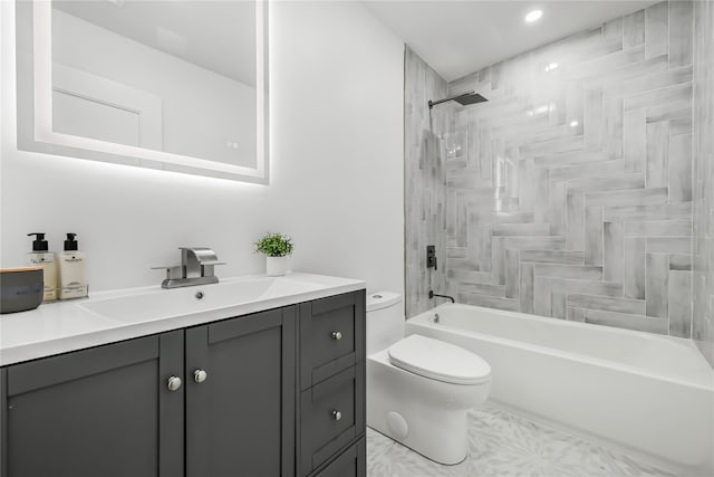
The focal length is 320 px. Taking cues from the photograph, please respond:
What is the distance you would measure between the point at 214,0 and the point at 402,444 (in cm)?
232

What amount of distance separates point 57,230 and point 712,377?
2737 millimetres

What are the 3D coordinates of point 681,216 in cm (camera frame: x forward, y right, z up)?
(201, 204, 14)

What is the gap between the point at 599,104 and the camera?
7.50 ft

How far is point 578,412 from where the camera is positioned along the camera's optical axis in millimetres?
1729

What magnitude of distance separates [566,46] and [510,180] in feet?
3.43

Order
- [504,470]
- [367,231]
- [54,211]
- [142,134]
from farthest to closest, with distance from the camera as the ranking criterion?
[367,231] → [504,470] → [142,134] → [54,211]

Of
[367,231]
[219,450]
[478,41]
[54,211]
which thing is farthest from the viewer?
[478,41]

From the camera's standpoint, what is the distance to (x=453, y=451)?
1.58 meters

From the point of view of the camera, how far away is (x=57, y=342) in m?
0.57

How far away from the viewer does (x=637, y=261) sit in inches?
85.1

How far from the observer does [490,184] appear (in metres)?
2.77

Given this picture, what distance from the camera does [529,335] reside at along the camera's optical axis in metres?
2.47

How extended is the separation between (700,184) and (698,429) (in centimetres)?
129

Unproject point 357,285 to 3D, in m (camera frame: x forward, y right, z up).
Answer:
(1.22, 0.00, -0.18)

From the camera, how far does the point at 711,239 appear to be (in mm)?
1587

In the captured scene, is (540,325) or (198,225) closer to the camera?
(198,225)

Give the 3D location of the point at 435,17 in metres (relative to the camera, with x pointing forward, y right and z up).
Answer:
(2.17, 0.54, 1.50)

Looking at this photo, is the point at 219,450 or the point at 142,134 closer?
the point at 219,450

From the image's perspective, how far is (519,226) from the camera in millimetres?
2639

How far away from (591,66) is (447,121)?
1.08m

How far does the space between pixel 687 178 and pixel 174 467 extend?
9.57 ft

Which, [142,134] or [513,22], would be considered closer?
[142,134]
